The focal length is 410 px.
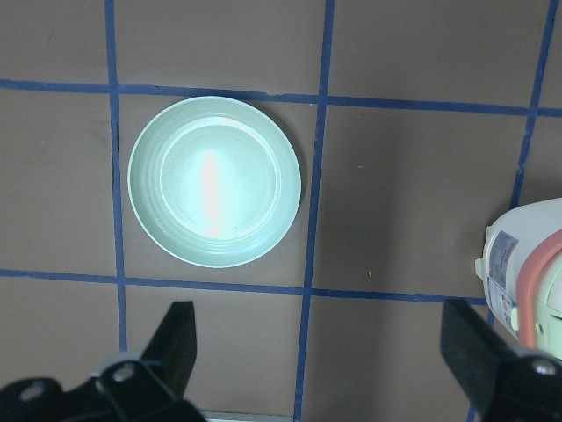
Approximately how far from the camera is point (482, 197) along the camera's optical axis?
1.602 feet

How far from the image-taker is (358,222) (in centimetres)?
49.7

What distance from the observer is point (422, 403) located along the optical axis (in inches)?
21.17

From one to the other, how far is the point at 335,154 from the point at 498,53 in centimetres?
21.5

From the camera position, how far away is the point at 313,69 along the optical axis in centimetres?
46.6

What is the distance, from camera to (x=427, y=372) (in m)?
0.53

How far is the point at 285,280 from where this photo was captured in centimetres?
51.2

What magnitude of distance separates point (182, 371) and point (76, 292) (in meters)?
0.46

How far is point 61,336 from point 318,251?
0.35 metres

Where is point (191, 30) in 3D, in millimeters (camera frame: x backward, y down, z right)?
(-461, -204, -106)

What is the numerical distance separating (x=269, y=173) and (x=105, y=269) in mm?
241

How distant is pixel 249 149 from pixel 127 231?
18.4 cm

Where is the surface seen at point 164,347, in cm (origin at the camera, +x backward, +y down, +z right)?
(-11.5, 3.9, -3.4)

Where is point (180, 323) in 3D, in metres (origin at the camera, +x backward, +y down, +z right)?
(-0.128, 0.035, -0.033)

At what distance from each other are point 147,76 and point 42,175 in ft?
0.58

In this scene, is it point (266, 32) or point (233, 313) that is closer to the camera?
point (266, 32)

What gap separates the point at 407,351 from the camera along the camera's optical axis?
52.5 centimetres

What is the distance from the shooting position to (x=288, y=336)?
20.65 inches

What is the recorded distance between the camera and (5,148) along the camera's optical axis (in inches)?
19.26

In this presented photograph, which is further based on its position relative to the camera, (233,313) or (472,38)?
(233,313)
